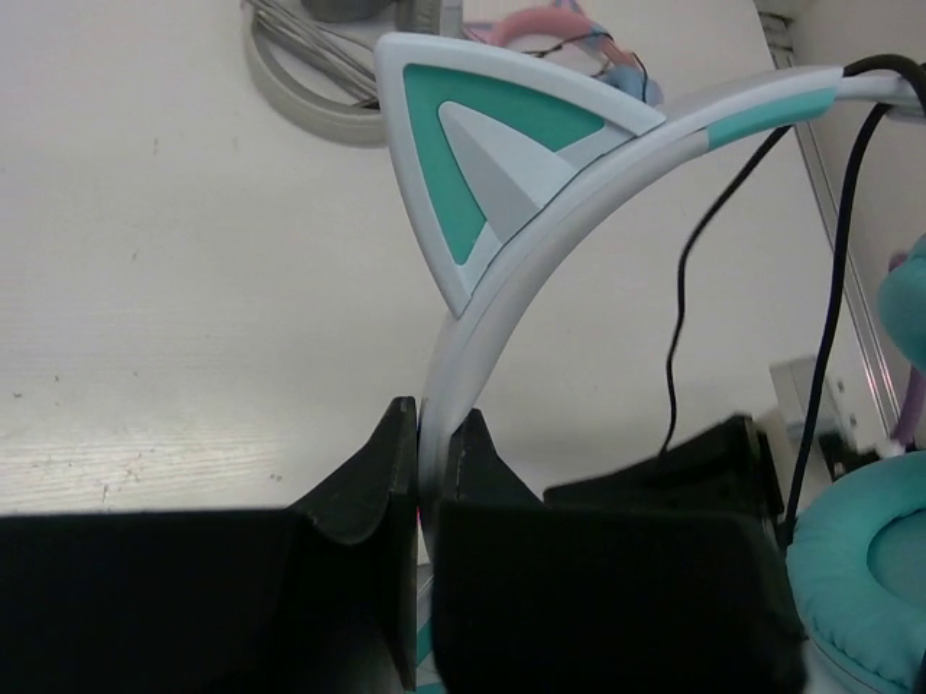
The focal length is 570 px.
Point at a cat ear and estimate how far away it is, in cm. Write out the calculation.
Location: (470, 158)
Edges: (387, 35), (549, 205)
Apparent size = sqrt((549 - 387)^2 + (205 - 35)^2) = 235 px
True size ≈ 4.0 cm
Distance from the camera = focal length * true size / apparent size = 570 * 4.0 / 235 = 9.7 cm
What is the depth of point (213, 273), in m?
0.469
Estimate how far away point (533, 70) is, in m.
0.097
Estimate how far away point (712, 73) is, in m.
0.755
